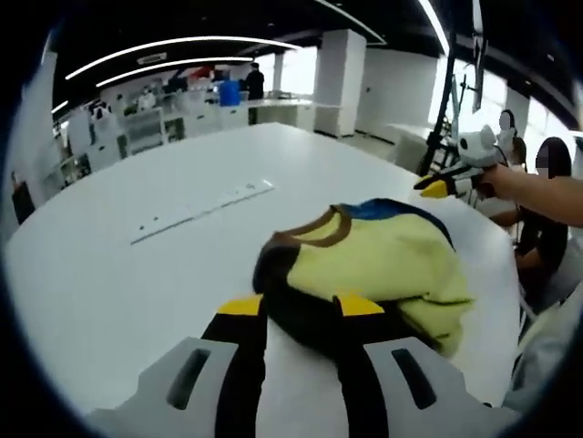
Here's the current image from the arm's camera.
Is the point at <325, 256> more distant from the camera than 0.4 m? Return a boolean.
false
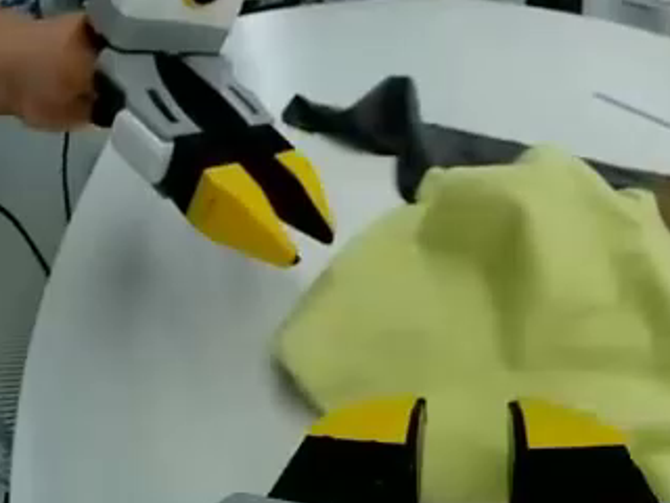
Is the point at <426, 346> more distant from the camera than 0.4 m? Return a boolean.
false
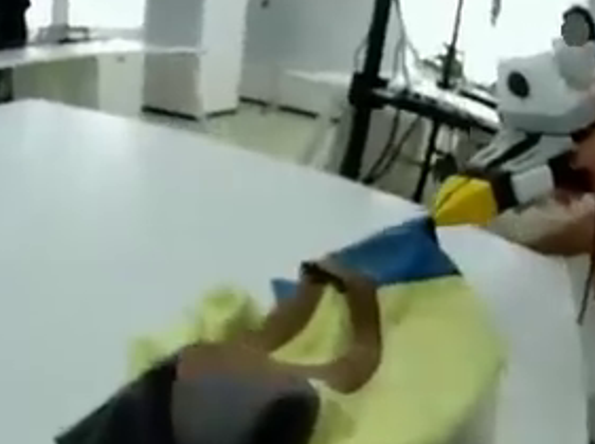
Is the point at <145, 313> more distant from the camera than 0.2 m? Return a boolean.
true
